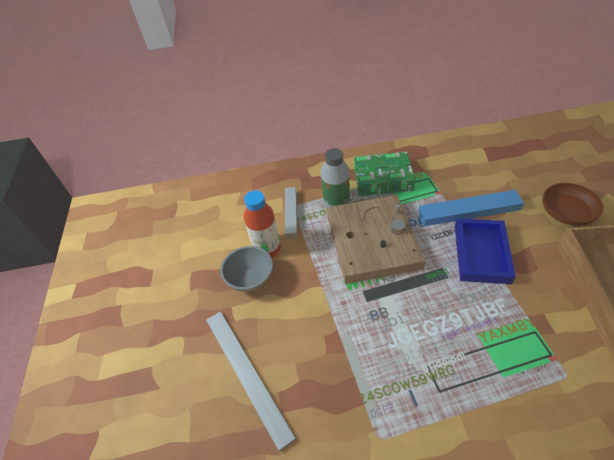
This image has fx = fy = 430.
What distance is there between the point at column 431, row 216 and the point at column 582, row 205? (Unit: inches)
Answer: 10.1
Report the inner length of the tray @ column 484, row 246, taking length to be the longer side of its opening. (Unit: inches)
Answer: 3.7
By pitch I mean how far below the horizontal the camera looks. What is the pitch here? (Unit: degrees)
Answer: 50
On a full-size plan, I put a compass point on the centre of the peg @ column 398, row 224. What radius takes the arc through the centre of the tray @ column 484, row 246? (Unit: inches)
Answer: 5.4
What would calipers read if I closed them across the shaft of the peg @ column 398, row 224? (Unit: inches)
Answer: 0.9
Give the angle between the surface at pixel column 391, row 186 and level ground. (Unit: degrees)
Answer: 89
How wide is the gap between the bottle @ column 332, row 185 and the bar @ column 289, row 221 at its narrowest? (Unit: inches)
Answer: 1.9
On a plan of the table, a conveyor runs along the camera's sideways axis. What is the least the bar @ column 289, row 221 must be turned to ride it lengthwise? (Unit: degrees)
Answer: 88
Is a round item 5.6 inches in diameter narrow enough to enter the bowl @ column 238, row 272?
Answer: Nope.
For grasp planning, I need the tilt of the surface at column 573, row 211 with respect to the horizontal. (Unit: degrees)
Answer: 0
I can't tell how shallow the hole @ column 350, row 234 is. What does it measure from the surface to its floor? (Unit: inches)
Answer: 0.7
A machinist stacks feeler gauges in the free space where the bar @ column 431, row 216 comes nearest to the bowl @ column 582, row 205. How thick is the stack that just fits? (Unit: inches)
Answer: 1.2
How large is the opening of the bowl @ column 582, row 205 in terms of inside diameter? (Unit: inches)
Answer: 3.4
